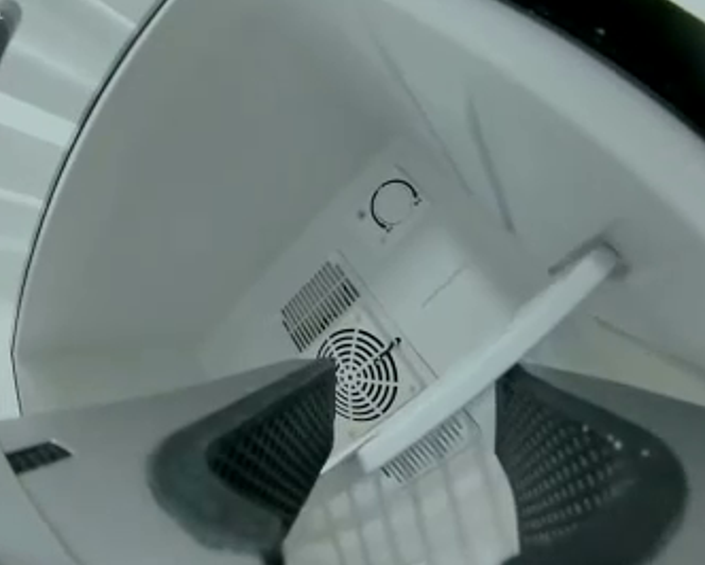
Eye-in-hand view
Please compare pixel (x=650, y=187) and pixel (x=525, y=459) and say which is nearer to the camera. pixel (x=650, y=187)
Compute the depth of pixel (x=576, y=292) in camera coordinates. 6.5 cm
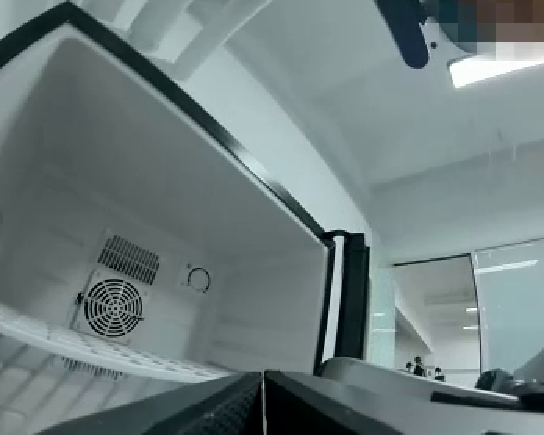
Please compare pixel (x=429, y=207) and pixel (x=294, y=83) and say which is nearer to the camera. pixel (x=294, y=83)
Compute the depth of pixel (x=178, y=75) in camera coordinates. 91.8 cm
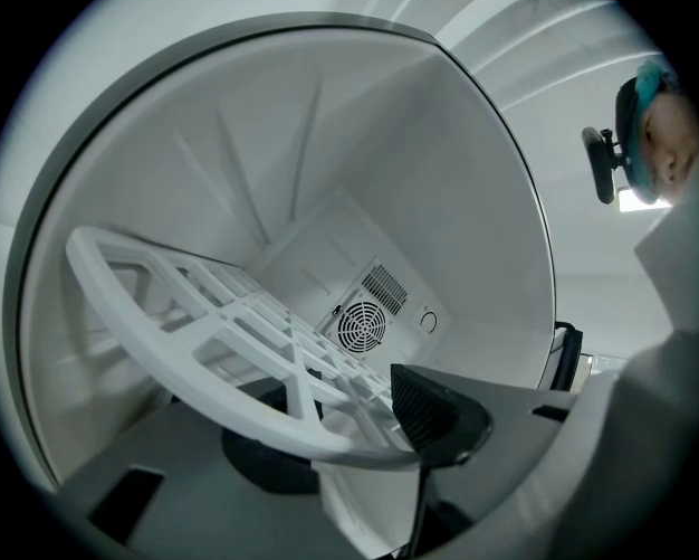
Please compare pixel (x=411, y=420) and pixel (x=352, y=292) and say which is nearer to the camera. pixel (x=411, y=420)
Compute the depth of pixel (x=449, y=224) in camera coordinates. 16.7 cm
